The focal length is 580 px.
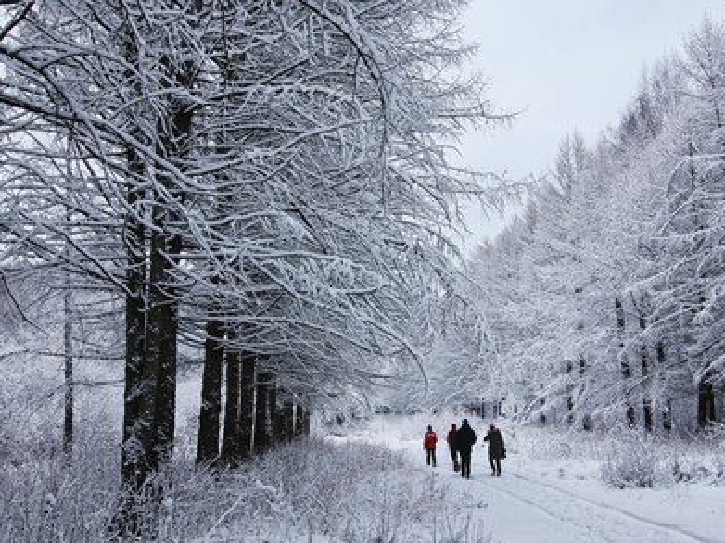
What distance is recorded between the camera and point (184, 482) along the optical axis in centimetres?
677

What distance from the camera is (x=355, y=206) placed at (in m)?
6.06

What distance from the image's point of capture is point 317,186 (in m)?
6.20

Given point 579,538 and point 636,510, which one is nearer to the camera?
point 579,538

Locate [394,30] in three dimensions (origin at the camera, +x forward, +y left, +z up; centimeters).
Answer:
(680, -39, 288)

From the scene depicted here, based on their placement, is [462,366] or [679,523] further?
[462,366]

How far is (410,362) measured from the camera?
7444 millimetres

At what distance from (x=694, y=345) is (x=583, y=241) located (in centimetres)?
593

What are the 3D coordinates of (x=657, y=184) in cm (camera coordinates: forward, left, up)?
(1762, -942, 278)

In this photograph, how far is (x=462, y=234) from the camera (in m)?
6.71

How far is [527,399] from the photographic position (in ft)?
93.6

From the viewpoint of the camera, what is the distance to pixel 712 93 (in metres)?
14.8

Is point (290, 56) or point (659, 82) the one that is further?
point (659, 82)

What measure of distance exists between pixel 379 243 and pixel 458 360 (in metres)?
26.2

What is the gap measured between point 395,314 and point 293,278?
176cm

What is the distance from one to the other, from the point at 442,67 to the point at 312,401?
14.1 meters

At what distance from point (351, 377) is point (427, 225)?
19.7 ft

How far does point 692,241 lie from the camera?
14567 millimetres

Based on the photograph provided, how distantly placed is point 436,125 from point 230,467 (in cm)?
623

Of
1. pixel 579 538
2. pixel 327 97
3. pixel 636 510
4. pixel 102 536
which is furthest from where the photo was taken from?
pixel 636 510

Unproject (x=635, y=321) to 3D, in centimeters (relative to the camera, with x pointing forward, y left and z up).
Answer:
(2059, -1008, -185)

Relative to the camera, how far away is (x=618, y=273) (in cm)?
1893

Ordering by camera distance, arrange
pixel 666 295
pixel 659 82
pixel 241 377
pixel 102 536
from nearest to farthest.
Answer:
pixel 102 536 < pixel 241 377 < pixel 666 295 < pixel 659 82
